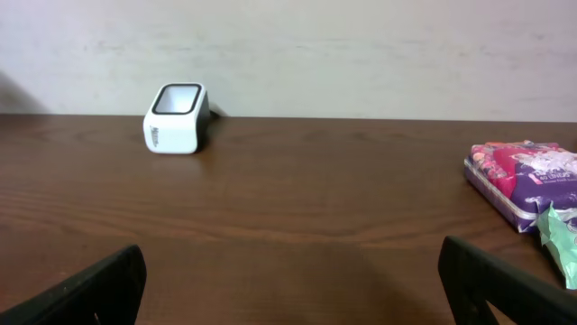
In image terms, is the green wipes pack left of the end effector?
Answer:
no
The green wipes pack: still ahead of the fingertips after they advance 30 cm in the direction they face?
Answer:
no
